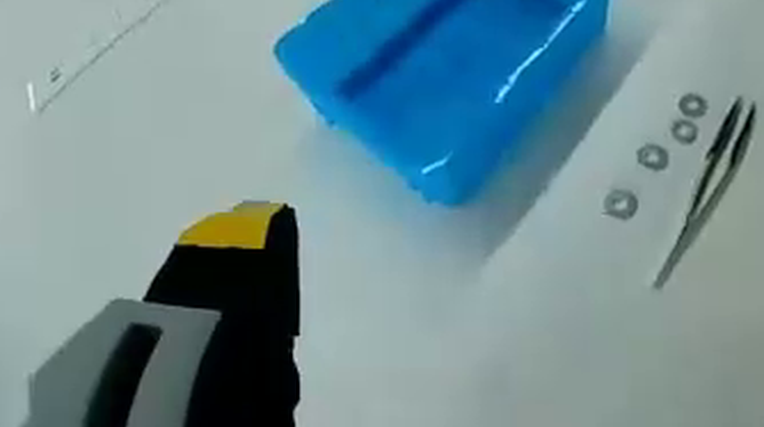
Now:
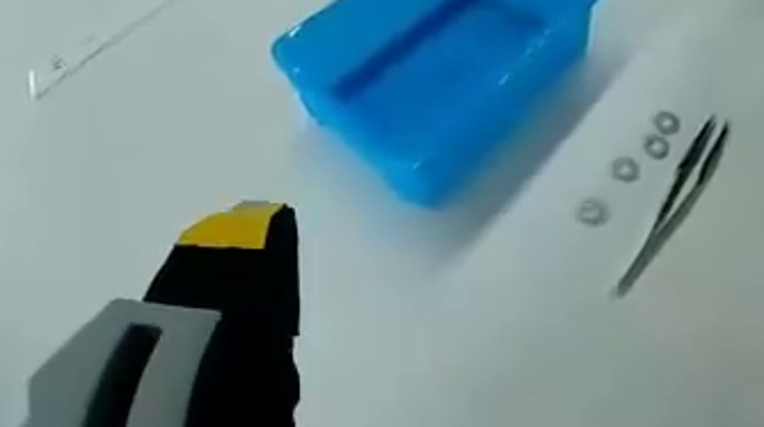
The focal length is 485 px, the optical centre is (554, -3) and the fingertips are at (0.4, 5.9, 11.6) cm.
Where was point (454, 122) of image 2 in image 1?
[470, 114]
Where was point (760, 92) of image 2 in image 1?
out of view
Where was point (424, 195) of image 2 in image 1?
[443, 193]
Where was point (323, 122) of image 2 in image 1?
[333, 121]
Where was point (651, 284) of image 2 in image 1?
[685, 276]
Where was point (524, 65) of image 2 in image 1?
[542, 50]
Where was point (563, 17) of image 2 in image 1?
out of view
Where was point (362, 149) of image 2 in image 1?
[375, 148]
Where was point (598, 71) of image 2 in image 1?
[618, 53]
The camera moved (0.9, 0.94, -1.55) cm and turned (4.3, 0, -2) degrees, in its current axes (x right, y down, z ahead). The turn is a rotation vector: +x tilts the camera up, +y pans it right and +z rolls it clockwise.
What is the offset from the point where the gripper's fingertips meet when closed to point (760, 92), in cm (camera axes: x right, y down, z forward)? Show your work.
Same point in image 1: out of view, so can't triangulate
Estimated depth ~ 28.9 cm
Right of the camera ~ 13.3 cm
Down from the camera ~ 6.2 cm
Offset = (right, down, depth) - fingertips = (13.3, 6.2, 28.9) - (0.4, 5.9, 11.6) = (12.9, 0.3, 17.3) cm
Between the fingers? no
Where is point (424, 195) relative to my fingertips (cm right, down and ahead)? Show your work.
Same point in image 1: (443, 193)
Lens distortion: large, but it mostly cancels out here
With the camera's turn undone = (443, 193) rotated by (-4.3, 0, 2) degrees = (432, 233)
Parallax in y = 233 - 195 = 38 px
Pixels from centre = 233 - (-3) = 236 px
Depth = (focal length * move down - pixels from centre * move ahead) / parallax = (485 * 0.94 - 236 * (-1.55)) / 38 = (455.9 - (-365.8)) / 38 = 821.7 / 38 = 21.6 cm
Right of the camera ~ -6.3 cm
Down from the camera ~ 9.7 cm
Offset = (right, down, depth) - fingertips = (-6.3, 9.7, 21.6) - (0.4, 5.9, 11.6) = (-6.7, 3.8, 10.0) cm
Between the fingers? no
